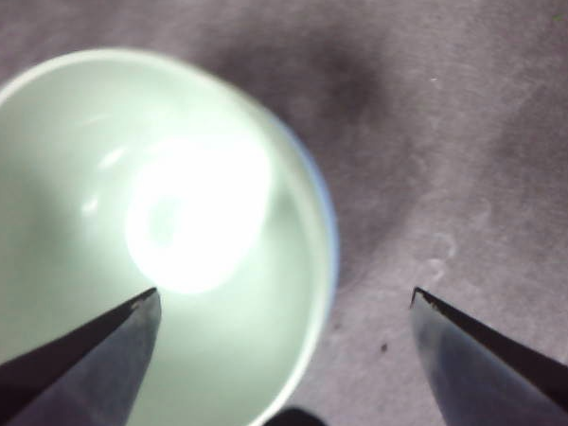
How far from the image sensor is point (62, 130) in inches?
6.95

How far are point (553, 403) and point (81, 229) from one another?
0.634 feet

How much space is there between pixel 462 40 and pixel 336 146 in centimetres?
7.1

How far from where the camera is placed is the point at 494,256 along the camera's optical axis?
0.19 m

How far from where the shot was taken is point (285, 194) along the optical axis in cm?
18.9

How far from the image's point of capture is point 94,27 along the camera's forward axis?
23.2 cm

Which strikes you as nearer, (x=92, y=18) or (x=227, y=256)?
(x=227, y=256)

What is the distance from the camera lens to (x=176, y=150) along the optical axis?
0.20 meters

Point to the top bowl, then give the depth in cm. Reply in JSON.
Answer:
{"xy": [148, 237], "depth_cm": 21.6}

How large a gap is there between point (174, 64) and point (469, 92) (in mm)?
127

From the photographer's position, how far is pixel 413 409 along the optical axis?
0.20m

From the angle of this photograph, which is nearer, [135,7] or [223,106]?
[223,106]

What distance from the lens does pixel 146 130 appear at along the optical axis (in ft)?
0.63

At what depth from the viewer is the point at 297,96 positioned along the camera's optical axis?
0.21 m

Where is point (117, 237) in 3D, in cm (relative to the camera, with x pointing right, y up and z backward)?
(-8.3, -1.2, -21.3)

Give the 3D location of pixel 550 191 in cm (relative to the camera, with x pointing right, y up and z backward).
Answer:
(11.6, 0.9, -18.5)

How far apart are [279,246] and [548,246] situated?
118 mm

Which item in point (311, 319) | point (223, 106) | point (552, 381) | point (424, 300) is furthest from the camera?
point (223, 106)
